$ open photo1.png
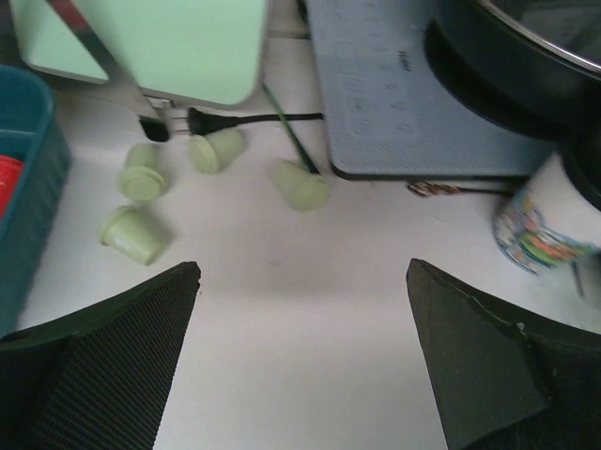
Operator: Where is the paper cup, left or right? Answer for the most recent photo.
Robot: Left
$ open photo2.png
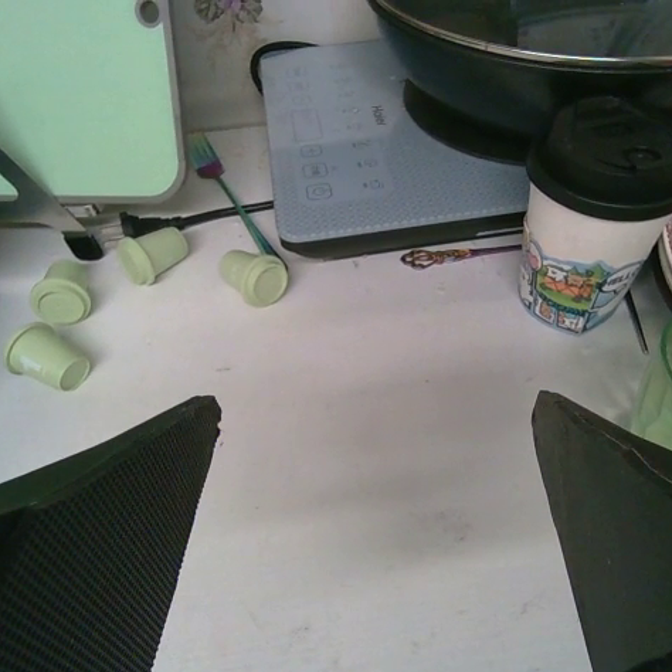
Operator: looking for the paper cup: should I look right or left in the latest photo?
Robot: Left
